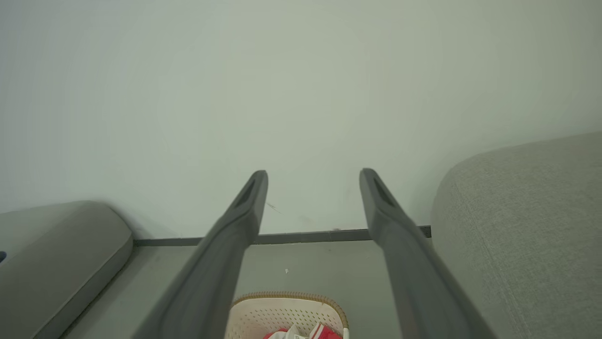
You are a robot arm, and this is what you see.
the point at x=70, y=108 or the basket at x=278, y=310 nearer to camera
=> The basket at x=278, y=310
What distance is there between the point at x=302, y=154 and the basket at x=278, y=310 in centimeters?
=> Approximately 37.0 centimeters
Distance of the point at x=537, y=20 from the lens in centimeters?
=> Approximately 33.9 centimeters
Is it the point at x=302, y=154 or the point at x=427, y=85 that's closer to the camera?
=> The point at x=427, y=85
distance from camera to the point at x=205, y=89 in centimeters?
=> Approximately 56.2 centimeters
camera-to-point at x=99, y=255 minus camera-to-point at x=242, y=321 in centimeters?
=> Approximately 33.5 centimeters
